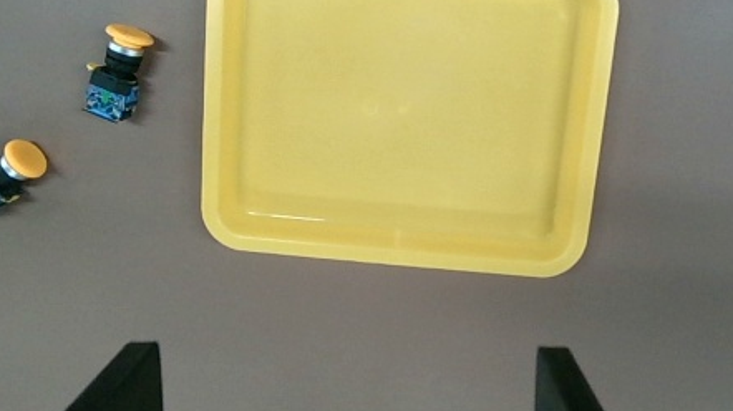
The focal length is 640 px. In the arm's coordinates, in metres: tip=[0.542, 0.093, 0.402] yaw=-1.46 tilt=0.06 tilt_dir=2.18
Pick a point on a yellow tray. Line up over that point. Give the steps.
Yellow tray: at (214, 91)
Going straight down, the gripper lands at: (405, 130)
Error right in the image ≈ -0.159 m
Error up in the image ≈ 0.038 m
Image right, in the arm's axes = (cos(yaw), sin(yaw)) = (cos(-1.46), sin(-1.46)) = (0.111, -0.994)
Image up, in the arm's axes = (-sin(yaw), cos(yaw)) = (0.994, 0.111)
Move = error right · image right + error up · image up = -0.159 · (0.111, -0.994) + 0.038 · (0.994, 0.111) = (0.020, 0.162) m
New position = tip + move = (0.542, 0.093) + (0.020, 0.162) = (0.562, 0.255) m
Length of the move = √(0.020² + 0.162²) = 0.163 m
Lined up to begin with (within 0.02 m)? 0.163 ≥ 0.02, so no
